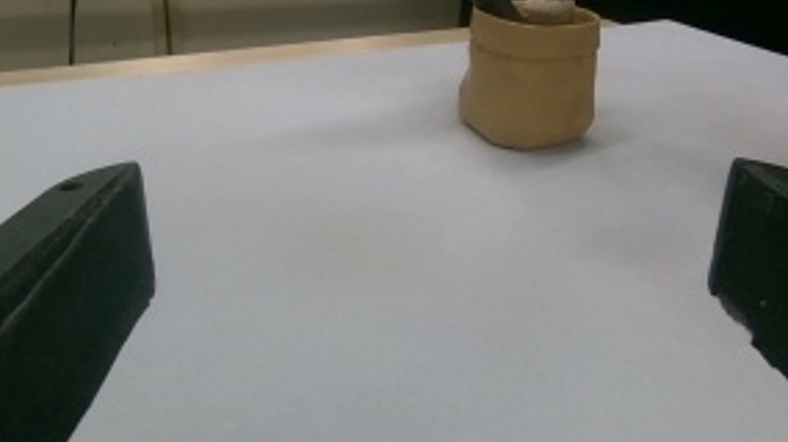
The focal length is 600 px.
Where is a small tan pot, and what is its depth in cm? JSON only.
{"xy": [526, 87], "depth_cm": 34.8}
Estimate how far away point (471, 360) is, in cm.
21.3
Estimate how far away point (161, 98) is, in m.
0.397
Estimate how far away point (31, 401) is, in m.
0.062
